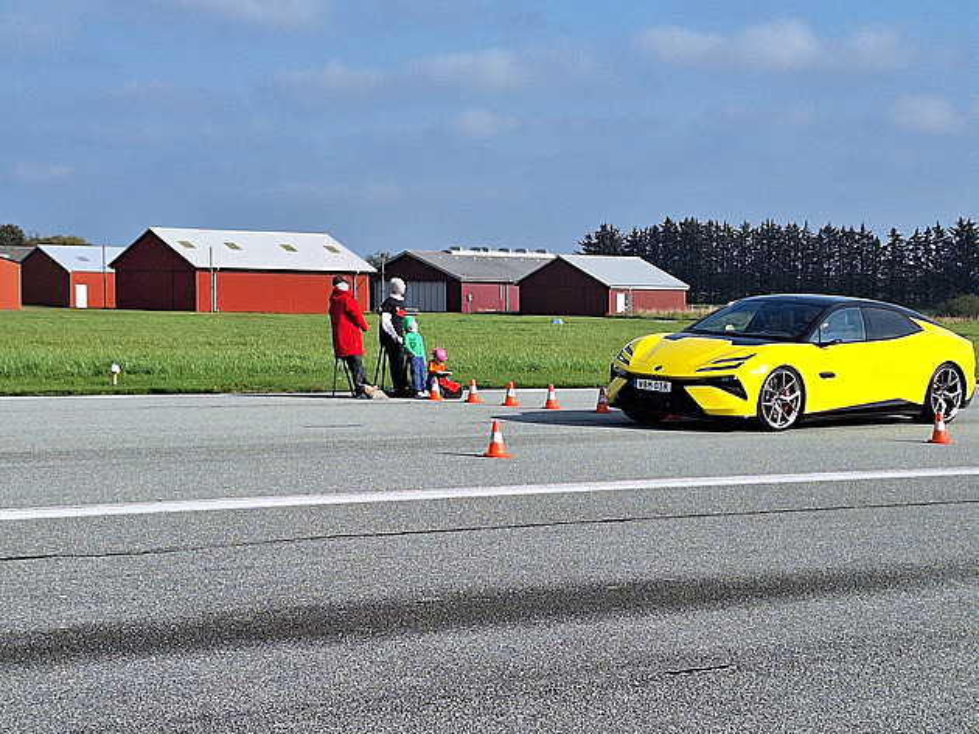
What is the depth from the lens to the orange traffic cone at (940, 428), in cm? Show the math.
Edge pixels: (937, 412), (949, 444)
Actual size across the view ≈ 31.7 cm
Apparent size = sqrt((949 - 937)^2 + (444 - 412)^2) = 34 px
Focal length ≈ 1320 px
Distance from the camera = focal length * actual size / apparent size = 1320 * 31.7 / 34 = 1230.7 cm
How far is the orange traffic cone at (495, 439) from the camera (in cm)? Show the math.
Edge pixels: (496, 420), (496, 458)
Actual size across the view ≈ 30.9 cm
Apparent size = 458 - 420 = 38 px
Distance from the camera = focal length * actual size / apparent size = 1320 * 30.9 / 38 = 1073.4 cm
